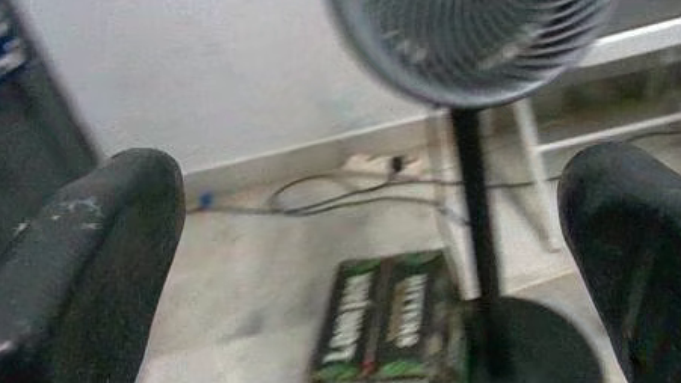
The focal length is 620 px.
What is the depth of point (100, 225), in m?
0.07
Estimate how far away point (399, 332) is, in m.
0.85
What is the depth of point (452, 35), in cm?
51.8
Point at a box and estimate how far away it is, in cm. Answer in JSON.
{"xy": [390, 352], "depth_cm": 82.8}
